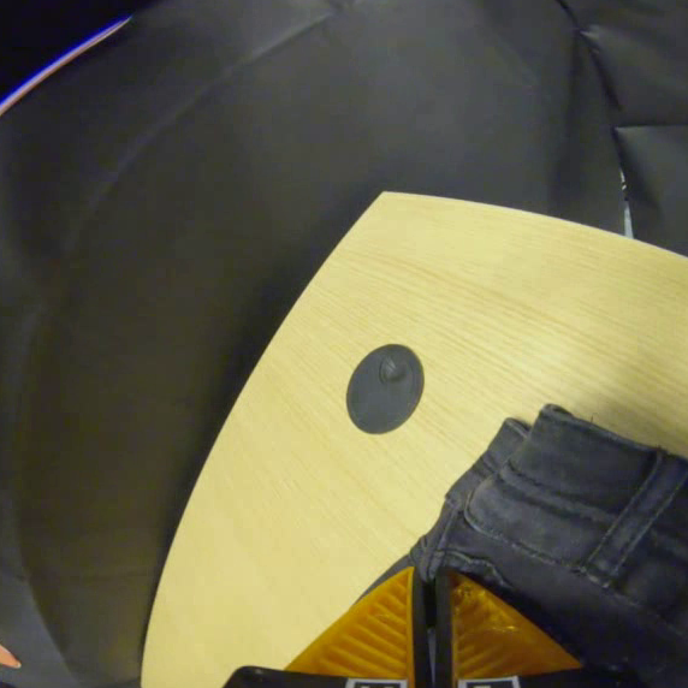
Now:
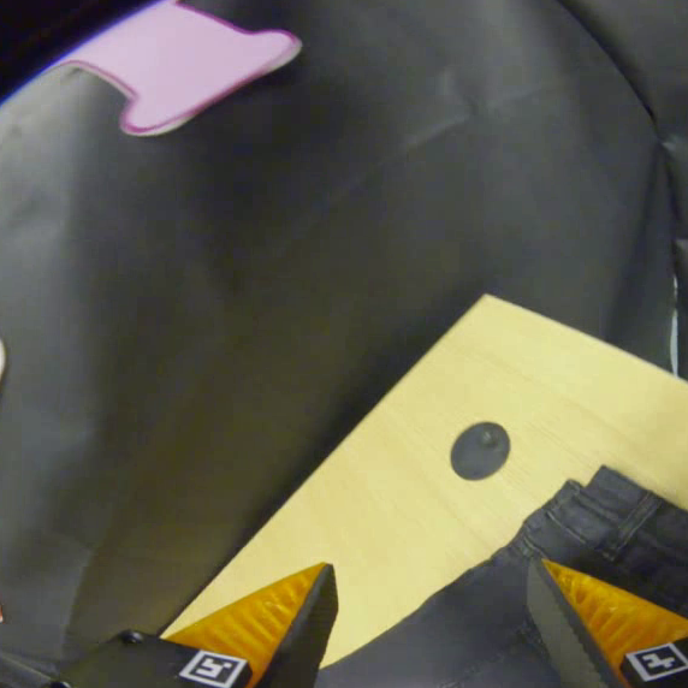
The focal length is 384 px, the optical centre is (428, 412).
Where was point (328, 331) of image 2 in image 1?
[185, 272]
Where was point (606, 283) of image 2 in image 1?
[538, 162]
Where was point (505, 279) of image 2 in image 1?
[407, 175]
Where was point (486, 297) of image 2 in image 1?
[384, 194]
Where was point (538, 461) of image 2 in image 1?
[463, 392]
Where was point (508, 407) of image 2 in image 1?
[415, 320]
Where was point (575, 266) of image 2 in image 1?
[493, 154]
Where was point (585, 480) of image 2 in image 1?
[529, 419]
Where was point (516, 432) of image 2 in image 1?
[430, 354]
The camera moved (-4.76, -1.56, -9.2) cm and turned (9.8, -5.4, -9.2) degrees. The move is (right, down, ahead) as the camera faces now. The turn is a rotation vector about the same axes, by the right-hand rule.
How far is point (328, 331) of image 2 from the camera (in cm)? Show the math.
Match in image 1: (185, 272)
Lens distortion: too large to triangulate
Depth ≈ 36.6 cm
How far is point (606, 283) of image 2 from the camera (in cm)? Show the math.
Match in image 1: (538, 162)
Lens distortion: too large to triangulate
Depth ≈ 46.8 cm
